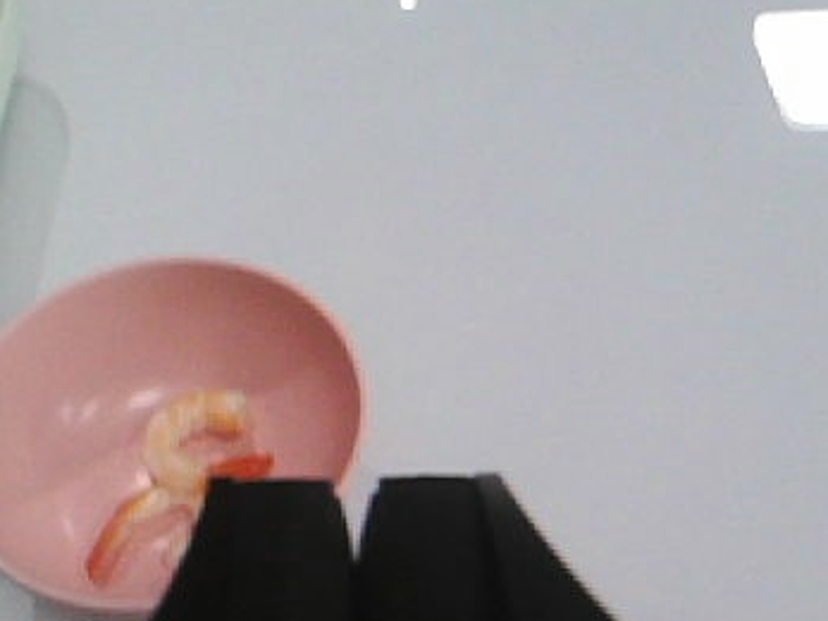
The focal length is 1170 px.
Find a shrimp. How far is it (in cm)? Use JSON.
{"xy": [180, 464], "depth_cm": 41.3}
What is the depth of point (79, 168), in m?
0.54
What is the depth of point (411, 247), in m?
0.50
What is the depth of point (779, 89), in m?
0.56
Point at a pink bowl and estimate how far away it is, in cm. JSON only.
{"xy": [51, 412], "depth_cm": 41.3}
